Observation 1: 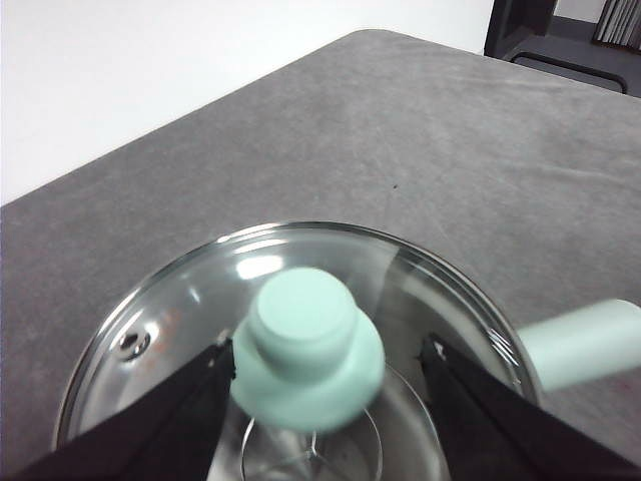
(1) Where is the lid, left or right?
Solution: Left
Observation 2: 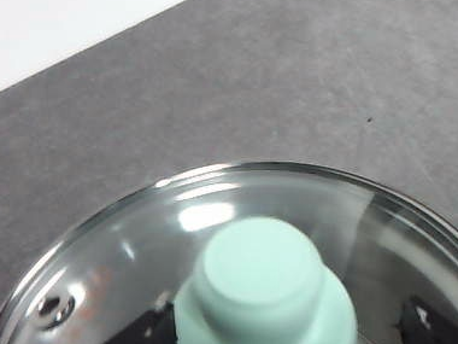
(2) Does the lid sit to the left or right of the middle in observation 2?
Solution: Left
